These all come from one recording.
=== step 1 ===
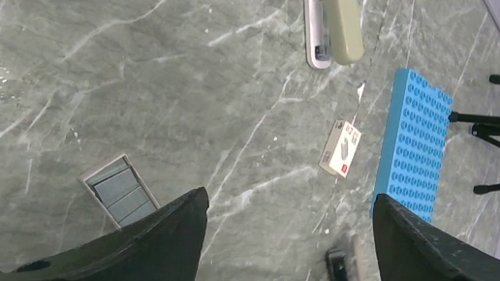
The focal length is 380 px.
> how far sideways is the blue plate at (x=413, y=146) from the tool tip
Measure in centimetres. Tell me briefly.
Looks like 14.2 cm to the right.
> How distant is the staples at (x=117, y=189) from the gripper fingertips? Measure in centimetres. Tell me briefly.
Roughly 16.0 cm.
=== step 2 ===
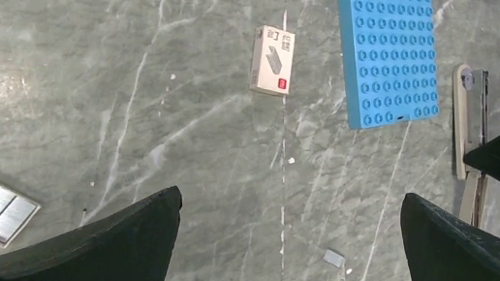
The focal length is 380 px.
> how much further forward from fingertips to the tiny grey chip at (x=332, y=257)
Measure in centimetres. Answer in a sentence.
That'd be 8.4 cm.
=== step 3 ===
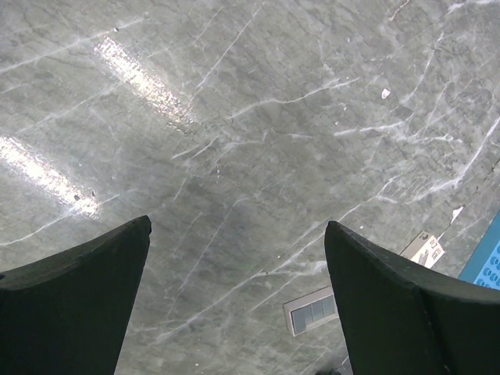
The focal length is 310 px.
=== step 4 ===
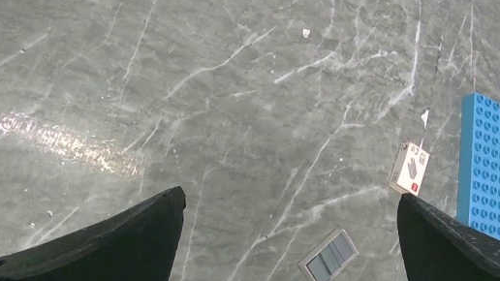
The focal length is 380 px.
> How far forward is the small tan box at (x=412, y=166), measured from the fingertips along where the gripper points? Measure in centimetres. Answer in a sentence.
The small tan box at (x=412, y=166) is 17.1 cm ahead.
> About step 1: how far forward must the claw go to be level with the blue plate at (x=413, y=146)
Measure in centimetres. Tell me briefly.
23.8 cm from the fingertips.
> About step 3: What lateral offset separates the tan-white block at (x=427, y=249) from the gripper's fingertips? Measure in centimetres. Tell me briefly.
Approximately 20.0 cm to the right.
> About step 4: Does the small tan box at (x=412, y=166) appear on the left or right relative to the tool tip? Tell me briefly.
Right, that's it.
